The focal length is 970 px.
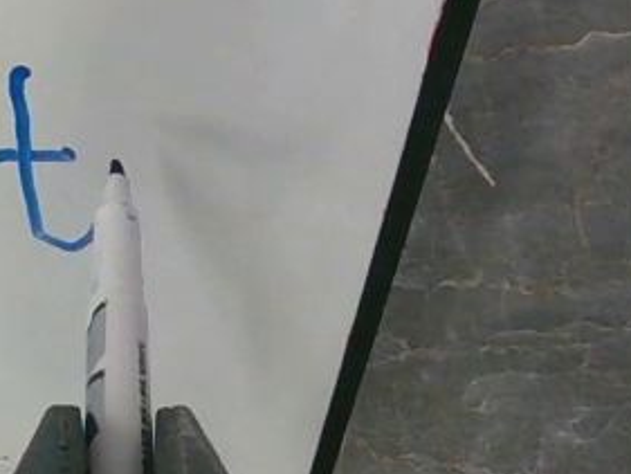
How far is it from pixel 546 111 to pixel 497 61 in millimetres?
23

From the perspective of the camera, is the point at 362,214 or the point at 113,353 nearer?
the point at 113,353

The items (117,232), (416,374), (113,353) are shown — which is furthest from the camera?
(416,374)

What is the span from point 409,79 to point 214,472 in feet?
0.327

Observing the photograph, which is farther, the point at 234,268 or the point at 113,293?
the point at 234,268

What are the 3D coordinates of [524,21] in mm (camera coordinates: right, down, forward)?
(65, -69, 339)

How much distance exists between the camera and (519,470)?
0.321 metres

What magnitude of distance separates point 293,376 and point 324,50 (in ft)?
0.284

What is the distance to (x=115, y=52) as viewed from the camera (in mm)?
184

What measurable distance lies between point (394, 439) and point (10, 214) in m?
0.158

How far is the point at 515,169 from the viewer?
33.2 cm

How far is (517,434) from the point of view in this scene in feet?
1.056

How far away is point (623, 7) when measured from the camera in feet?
1.129

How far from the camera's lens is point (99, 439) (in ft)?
0.417

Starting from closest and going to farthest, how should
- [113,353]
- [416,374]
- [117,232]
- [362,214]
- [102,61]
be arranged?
[113,353] → [117,232] → [102,61] → [362,214] → [416,374]

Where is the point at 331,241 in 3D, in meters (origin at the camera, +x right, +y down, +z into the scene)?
(0.002, 0.001, 0.212)

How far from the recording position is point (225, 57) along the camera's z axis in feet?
0.607

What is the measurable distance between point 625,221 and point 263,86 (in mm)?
184

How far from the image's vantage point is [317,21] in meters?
0.181

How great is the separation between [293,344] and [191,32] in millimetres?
82

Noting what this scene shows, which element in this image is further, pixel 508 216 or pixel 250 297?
pixel 508 216

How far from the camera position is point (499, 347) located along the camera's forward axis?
1.064 ft

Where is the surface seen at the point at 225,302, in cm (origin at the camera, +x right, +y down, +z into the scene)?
(-2.1, 1.5, 22.3)
